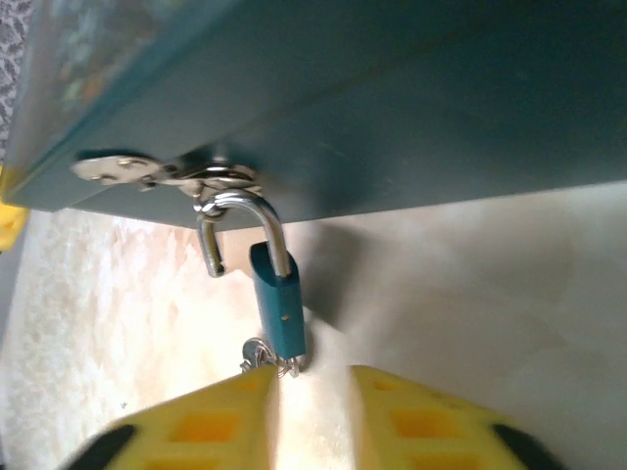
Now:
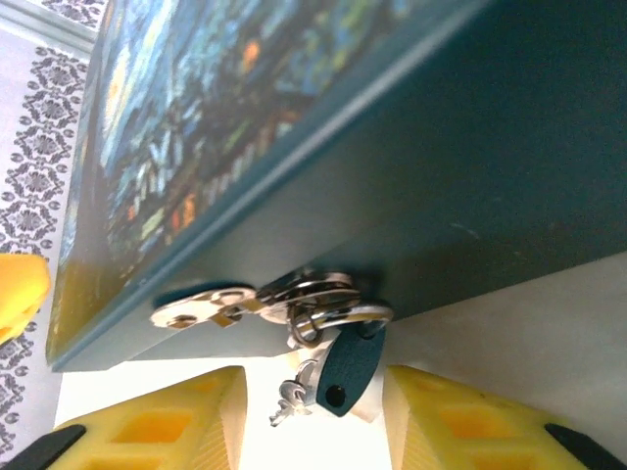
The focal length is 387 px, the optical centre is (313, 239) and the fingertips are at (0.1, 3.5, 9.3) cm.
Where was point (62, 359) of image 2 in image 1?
[14, 192]
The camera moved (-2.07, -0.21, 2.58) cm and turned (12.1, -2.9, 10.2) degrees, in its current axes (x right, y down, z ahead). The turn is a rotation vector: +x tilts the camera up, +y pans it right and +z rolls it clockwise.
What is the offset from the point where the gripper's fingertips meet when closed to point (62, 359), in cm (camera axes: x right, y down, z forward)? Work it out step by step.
In image 1: (14, 192)
Lens distortion: small
Without the rotation = (14, 192) rotated by (-12.1, 2.9, -10.2) degrees = (45, 325)
Disparity in y = 325 - 359 = -34 px
Pixels from centre = 325 - 239 = 86 px
Depth = (focal length * move down - pixels from centre * move ahead) / disparity = (387 * (-0.21) - 86 * 2.58) / (-34) = (-81.27 - 221.88) / (-34) = -303.15 / (-34) = 8.9 cm
Right of the camera = (x - centre x) * depth / focal length = (62 - 313) * 8.9 / 387 = -5.8 cm
Down from the camera = (y - centre y) * depth / focal length = (359 - 239) * 8.9 / 387 = 2.8 cm
Offset = (right, down, depth) - fingertips = (-5.8, 2.8, 8.9) - (0.1, 3.5, 9.3) = (-5.9, -0.7, -0.4) cm
Between the fingers? no
